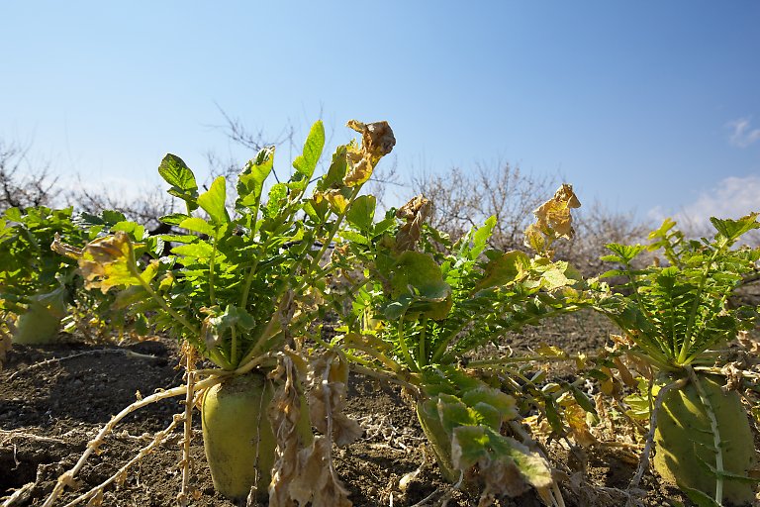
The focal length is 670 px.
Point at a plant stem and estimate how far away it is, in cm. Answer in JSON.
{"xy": [714, 435], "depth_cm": 74.8}
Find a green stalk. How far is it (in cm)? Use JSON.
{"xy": [501, 334], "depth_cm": 72.3}
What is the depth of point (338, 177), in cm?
62.1
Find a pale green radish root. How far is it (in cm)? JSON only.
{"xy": [238, 435], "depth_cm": 63.1}
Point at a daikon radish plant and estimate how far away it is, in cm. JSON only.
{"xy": [247, 305], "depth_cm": 65.7}
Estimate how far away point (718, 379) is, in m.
0.80
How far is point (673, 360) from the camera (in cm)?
81.8
